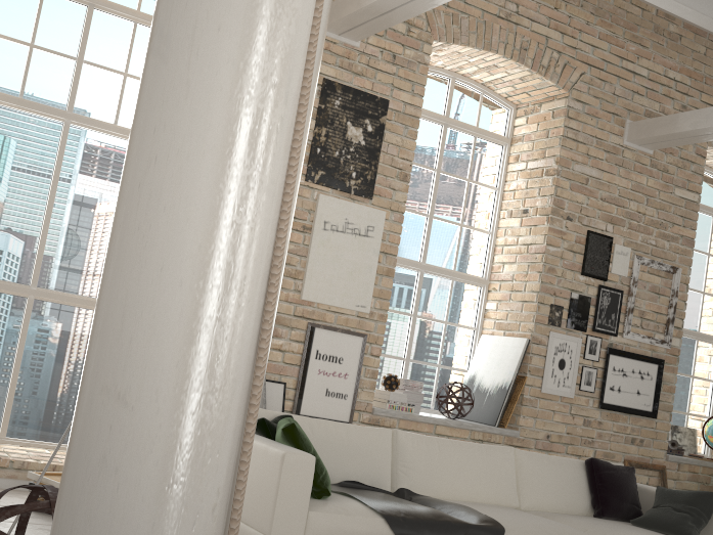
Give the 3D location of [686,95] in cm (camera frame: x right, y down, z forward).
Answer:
(303, -159, 870)

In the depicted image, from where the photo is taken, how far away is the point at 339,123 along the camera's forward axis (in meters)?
6.74

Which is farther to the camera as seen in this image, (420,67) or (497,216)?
(497,216)

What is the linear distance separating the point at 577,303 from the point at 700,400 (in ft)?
8.90

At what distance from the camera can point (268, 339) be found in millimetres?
1155

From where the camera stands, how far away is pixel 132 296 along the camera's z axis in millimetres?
1109

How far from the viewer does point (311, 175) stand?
6610 millimetres

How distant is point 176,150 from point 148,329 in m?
0.23

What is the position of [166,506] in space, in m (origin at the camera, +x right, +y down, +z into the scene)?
(-0.23, 0.29, 1.08)

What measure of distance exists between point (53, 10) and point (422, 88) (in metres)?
2.82

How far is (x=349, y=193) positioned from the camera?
6.79 meters

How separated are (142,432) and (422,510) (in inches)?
148

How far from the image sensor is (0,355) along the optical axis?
241 inches

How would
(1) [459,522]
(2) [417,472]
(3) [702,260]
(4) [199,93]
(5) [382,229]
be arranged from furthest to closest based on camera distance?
(3) [702,260]
(5) [382,229]
(2) [417,472]
(1) [459,522]
(4) [199,93]

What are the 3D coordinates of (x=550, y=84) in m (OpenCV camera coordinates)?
(1.63, -1.55, 7.89)

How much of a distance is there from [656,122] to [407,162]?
2389 mm

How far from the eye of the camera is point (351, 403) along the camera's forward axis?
6.77m

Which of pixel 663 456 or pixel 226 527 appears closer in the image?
pixel 226 527

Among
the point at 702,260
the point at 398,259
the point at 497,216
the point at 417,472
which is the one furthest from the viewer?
the point at 702,260

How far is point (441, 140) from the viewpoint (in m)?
8.07

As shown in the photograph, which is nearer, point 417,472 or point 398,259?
point 417,472

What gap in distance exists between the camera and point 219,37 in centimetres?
114

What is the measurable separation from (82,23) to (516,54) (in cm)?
349
